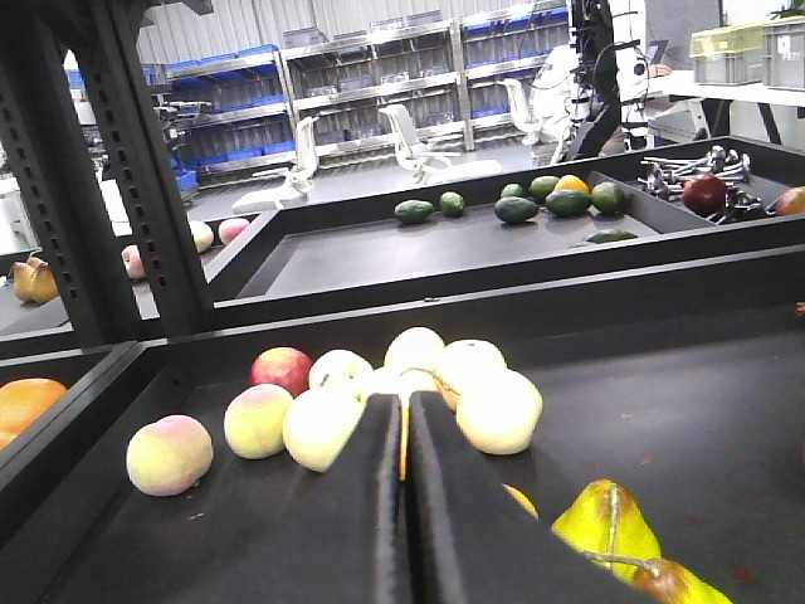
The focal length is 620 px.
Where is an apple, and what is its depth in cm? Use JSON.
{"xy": [224, 229], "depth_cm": 158.4}
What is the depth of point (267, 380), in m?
0.726
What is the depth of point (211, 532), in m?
0.573
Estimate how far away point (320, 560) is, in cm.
6.5
